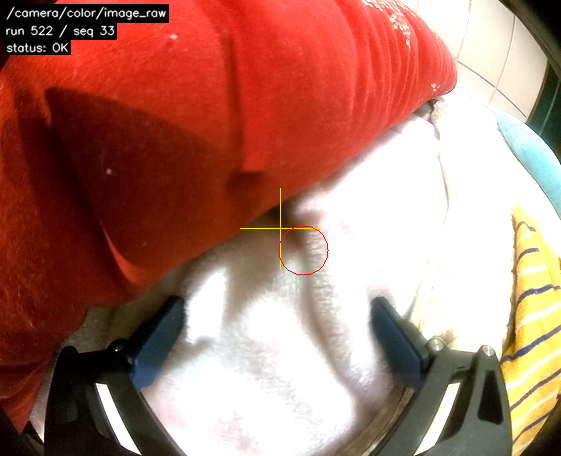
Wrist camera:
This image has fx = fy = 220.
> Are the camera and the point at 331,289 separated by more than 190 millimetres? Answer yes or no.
no
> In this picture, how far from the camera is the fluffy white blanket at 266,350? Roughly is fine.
The distance between the lens and the fluffy white blanket at 266,350 is 70 millimetres.
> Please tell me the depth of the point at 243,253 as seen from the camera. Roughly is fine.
The range from the camera to the point at 243,253 is 86 millimetres.
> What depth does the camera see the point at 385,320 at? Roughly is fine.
The depth of the point at 385,320 is 74 millimetres.
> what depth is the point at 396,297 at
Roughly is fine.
In camera coordinates, the point at 396,297 has a depth of 81 millimetres.
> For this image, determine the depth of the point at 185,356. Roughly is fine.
The point at 185,356 appears at a camera distance of 68 millimetres.
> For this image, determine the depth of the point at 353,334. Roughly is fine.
The point at 353,334 is at a depth of 72 millimetres.
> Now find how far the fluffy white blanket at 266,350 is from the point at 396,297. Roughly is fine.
The estimated distance from the fluffy white blanket at 266,350 to the point at 396,297 is 59 millimetres.
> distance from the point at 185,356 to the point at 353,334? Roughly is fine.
The segment joining the point at 185,356 and the point at 353,334 has a length of 64 millimetres.
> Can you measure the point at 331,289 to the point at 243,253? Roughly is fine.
The distance of the point at 331,289 from the point at 243,253 is about 37 millimetres.
